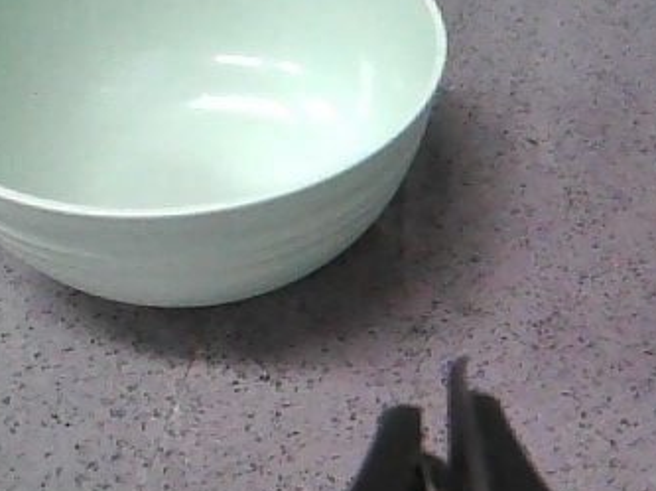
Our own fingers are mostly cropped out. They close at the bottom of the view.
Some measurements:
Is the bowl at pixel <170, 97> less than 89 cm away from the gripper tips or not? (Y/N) Y.
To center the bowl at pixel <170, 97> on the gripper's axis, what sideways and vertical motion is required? 12.4 cm to the left, then 3.8 cm down.
